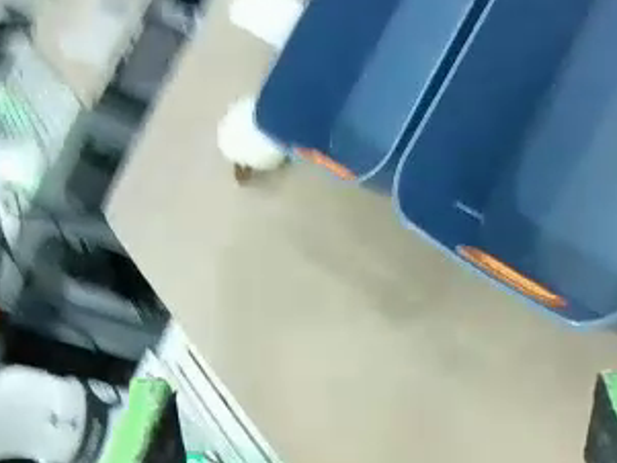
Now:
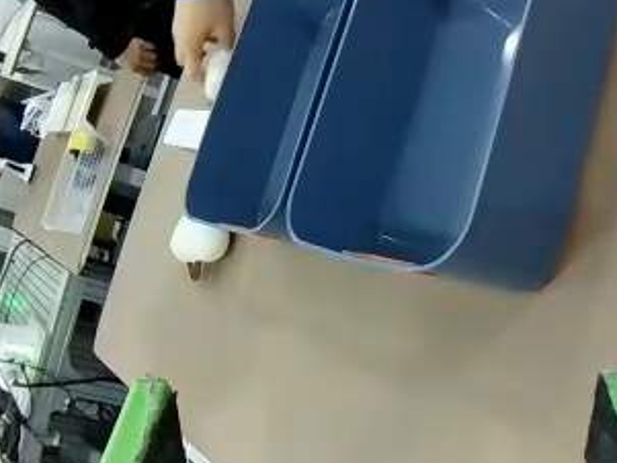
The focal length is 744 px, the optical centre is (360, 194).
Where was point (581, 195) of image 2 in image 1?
out of view
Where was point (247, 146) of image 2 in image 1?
[334, 57]
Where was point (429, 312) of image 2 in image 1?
[526, 321]
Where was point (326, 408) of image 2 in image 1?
[380, 384]
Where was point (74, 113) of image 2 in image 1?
out of view
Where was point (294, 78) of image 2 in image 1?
out of view
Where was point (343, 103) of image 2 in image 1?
[482, 62]
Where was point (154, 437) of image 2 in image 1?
on the gripper
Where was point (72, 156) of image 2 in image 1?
out of view
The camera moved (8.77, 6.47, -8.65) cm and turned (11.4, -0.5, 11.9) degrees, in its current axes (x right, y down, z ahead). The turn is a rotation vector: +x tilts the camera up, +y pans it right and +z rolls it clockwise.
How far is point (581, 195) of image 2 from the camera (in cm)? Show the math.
Match in image 1: out of view, so can't triangulate
Depth by eye ≈ 46.5 cm
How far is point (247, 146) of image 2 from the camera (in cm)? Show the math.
Match in image 1: (334, 57)
Lens distortion: small
Without the rotation = (334, 57) rotated by (-11.4, 0.5, -11.9) degrees = (329, 213)
Shift in x = 329 − 247 = 82 px
Pixels from centre = 329 − 360 = -31 px
Depth = (focal length × move right − pixels from centre × move ahead) ÷ shift = (744 × 8.77 − (-31) × (-8.65)) ÷ 82 = (6524.88 − 268.15) ÷ 82 = 6256.73 ÷ 82 = 76.3 cm
